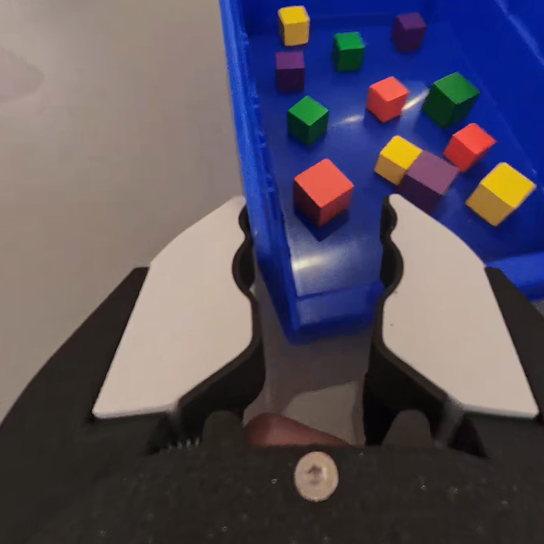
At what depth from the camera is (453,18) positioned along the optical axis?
271 mm

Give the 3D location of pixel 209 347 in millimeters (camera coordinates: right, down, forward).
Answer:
(-11, 14, 76)

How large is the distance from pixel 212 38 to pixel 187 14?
1.56 inches

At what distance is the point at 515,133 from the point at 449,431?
0.261 meters

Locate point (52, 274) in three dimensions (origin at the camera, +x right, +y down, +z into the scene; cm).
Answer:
(-11.9, -0.2, 22.3)

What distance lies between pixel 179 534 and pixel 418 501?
0.098 ft

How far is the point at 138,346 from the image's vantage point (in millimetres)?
79

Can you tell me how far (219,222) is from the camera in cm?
11.1

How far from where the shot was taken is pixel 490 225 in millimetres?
214

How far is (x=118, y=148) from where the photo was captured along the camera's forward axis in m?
0.252

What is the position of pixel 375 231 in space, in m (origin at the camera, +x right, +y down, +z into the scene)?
(0.067, -0.027, 0.218)

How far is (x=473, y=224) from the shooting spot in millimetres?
215

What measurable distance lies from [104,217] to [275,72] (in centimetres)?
15.2

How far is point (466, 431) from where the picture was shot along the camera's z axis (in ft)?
0.200

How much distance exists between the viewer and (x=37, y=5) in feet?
1.019

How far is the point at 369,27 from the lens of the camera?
0.287 m
